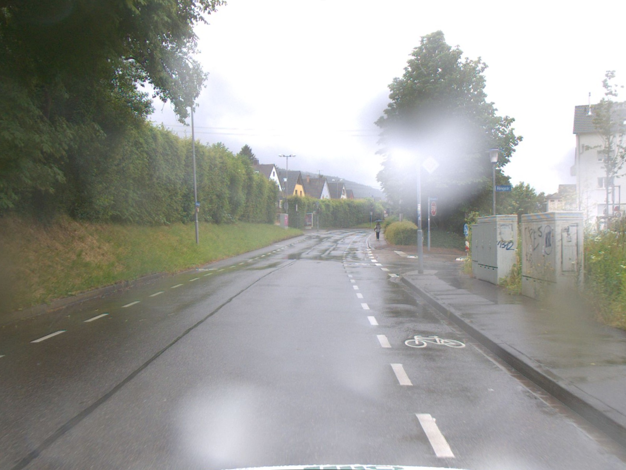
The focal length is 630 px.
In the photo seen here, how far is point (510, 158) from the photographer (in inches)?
1693

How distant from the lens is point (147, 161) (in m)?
27.9

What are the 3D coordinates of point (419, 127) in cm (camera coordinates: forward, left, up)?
(4156, -703, 674)

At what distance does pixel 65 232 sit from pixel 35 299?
7054mm

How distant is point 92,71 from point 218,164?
23.3 metres

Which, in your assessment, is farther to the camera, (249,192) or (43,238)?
(249,192)

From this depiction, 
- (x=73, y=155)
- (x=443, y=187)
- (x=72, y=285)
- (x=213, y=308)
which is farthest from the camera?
(x=443, y=187)

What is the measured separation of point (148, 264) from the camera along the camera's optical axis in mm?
19993

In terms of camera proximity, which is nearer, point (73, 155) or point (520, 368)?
point (520, 368)

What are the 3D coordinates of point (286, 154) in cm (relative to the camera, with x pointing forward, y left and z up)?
(7071, 290, 853)

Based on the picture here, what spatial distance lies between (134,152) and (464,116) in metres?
23.4

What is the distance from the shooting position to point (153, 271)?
20.0 metres

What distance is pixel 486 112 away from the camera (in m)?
46.9

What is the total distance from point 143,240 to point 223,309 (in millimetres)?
14009

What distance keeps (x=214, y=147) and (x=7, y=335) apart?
3325cm

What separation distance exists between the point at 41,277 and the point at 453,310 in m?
9.12

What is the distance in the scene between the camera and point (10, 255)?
14781 millimetres

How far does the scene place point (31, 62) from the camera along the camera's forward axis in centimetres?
1432

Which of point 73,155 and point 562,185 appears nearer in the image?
point 562,185

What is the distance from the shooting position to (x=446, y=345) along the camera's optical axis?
8.33 metres

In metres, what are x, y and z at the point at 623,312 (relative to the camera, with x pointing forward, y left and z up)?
(9.16, -4.52, -1.08)

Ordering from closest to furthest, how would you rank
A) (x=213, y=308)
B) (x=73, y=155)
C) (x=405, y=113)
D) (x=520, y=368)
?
(x=520, y=368)
(x=213, y=308)
(x=73, y=155)
(x=405, y=113)

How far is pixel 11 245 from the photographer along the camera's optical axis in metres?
15.4
